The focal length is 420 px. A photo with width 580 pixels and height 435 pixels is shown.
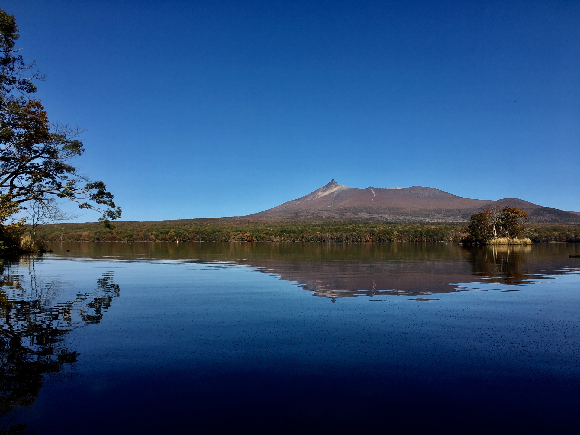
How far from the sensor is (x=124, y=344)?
8.48 metres

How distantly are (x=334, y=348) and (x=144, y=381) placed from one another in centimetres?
358

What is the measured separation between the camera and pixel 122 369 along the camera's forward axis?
7004mm

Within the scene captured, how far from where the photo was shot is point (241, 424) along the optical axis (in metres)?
5.25

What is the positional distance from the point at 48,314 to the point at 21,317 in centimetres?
60

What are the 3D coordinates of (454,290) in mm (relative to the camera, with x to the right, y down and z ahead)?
(6566, 2900, 16688)

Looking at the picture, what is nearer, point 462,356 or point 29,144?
point 462,356

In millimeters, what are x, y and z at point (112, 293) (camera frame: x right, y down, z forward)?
(-6519, 2797, 15328)

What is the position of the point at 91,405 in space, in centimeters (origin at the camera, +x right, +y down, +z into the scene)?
(-272, 257, 571)

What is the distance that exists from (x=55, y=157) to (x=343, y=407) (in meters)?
28.1

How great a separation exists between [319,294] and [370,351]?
728 centimetres

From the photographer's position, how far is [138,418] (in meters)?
5.40

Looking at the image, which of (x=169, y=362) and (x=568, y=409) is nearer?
(x=568, y=409)

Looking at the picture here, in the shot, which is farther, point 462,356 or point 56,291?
point 56,291

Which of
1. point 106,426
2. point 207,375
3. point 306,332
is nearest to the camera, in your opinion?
point 106,426

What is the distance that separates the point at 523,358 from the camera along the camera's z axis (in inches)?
308

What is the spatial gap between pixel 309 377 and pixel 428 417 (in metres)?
1.93

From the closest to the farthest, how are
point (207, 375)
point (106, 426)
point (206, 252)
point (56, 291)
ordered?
point (106, 426) → point (207, 375) → point (56, 291) → point (206, 252)

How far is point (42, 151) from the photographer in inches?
1062

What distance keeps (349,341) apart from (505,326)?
438 cm

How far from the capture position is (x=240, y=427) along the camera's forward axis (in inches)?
204

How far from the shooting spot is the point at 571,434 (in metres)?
5.10

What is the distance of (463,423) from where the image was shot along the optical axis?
17.5 feet
